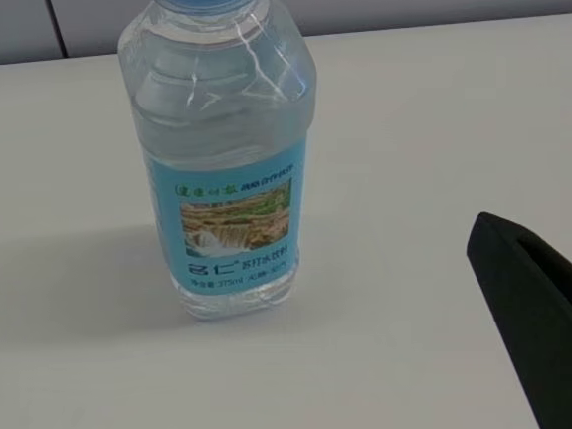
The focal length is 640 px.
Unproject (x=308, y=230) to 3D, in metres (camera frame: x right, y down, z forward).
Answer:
(0.010, 0.008, 0.326)

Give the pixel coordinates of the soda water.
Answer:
[224, 125]

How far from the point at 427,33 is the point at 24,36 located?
0.25m

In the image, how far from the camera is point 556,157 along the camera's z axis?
359 mm

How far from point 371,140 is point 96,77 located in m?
0.17

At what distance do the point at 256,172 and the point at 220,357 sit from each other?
0.346ft

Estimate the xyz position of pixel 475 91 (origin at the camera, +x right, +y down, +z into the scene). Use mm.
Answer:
(104, -69, 388)

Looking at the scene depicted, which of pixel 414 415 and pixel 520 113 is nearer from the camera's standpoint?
pixel 414 415

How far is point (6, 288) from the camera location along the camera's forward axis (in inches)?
11.72

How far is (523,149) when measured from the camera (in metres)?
0.36

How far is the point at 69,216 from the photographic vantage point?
325 millimetres

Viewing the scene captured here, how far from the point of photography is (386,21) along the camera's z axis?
1.369 ft

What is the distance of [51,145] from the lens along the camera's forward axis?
0.35 metres

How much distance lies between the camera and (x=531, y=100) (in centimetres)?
38.4

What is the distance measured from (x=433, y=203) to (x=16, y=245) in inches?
8.37

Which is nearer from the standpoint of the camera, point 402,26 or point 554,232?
point 554,232

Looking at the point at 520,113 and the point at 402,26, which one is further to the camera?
the point at 402,26

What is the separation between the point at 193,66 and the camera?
0.609 ft
